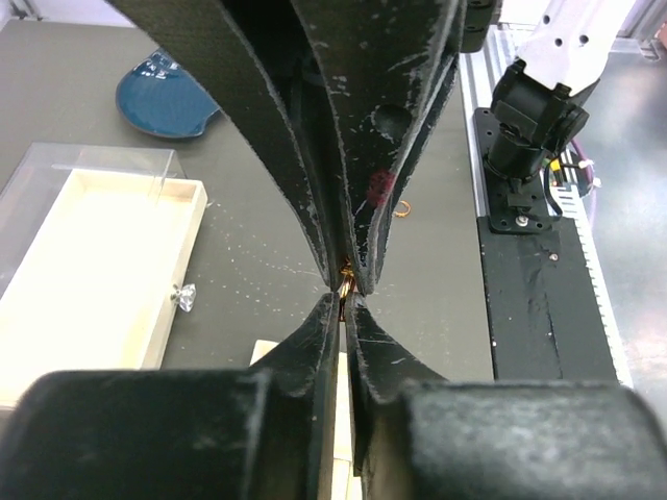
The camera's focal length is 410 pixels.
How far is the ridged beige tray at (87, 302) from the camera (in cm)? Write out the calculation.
Physical size ≈ 13.9 cm
Edge pixels: (17, 270), (173, 314)
Size in pixels = sqrt((173 - 17)^2 + (314 - 270)^2) = 162 px
Depth = focal length * physical size / size in pixels = 410 * 13.9 / 162 = 35.2 cm
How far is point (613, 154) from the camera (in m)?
0.529
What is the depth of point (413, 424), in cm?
3.2
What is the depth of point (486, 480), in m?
0.029
